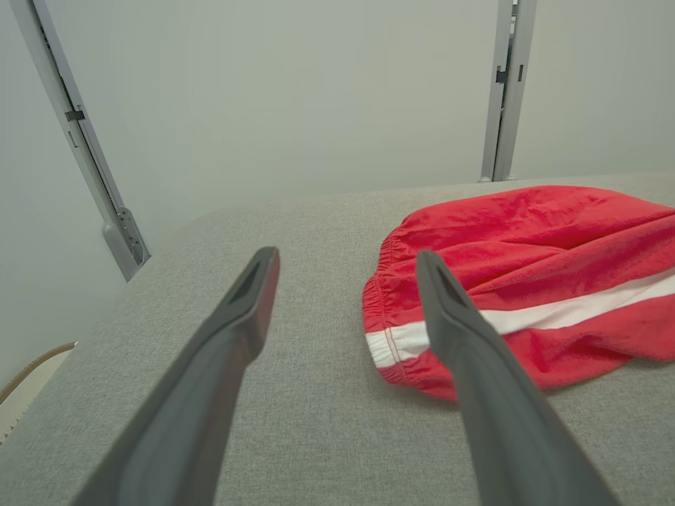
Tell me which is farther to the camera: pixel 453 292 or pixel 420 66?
pixel 420 66

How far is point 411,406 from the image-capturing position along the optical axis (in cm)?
22.9

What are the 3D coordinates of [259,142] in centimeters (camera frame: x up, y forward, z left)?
(27.4, 83.9, 19.2)

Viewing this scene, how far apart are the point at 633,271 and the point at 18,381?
835 mm

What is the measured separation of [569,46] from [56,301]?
118.6 cm

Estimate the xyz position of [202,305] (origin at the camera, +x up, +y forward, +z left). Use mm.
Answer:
(-51, 334, 130)

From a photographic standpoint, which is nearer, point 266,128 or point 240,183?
point 266,128

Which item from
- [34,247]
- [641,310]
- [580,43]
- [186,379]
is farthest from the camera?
[580,43]

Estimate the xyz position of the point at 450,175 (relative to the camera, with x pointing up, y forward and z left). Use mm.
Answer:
(201, 882, -292)

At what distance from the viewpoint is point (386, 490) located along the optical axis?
197 millimetres

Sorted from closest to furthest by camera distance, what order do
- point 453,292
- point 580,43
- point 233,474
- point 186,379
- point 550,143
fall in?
point 186,379, point 453,292, point 233,474, point 580,43, point 550,143

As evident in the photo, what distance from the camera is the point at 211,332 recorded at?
0.076 metres

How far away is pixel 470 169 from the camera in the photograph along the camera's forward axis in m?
0.873

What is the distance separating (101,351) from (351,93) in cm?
70.3

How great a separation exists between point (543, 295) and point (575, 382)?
2.45 inches

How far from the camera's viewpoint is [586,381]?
0.751 ft

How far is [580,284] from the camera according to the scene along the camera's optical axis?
0.265 metres

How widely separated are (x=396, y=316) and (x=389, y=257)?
0.100 metres

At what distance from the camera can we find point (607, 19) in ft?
2.260

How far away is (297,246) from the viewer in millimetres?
402

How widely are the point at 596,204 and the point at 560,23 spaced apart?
63.3 centimetres

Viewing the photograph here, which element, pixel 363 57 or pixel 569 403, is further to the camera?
pixel 363 57

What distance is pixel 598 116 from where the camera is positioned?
79.3cm
